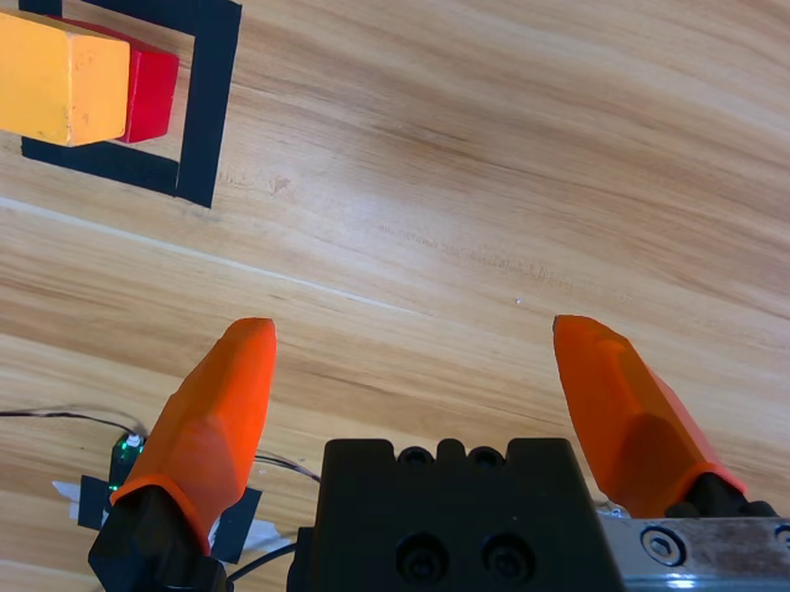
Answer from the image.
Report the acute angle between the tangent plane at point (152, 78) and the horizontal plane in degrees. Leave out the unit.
90
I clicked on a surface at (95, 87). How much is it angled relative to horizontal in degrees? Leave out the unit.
88
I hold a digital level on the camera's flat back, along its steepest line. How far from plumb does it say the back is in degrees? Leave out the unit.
66
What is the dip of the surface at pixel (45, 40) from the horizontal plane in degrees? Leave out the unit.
0
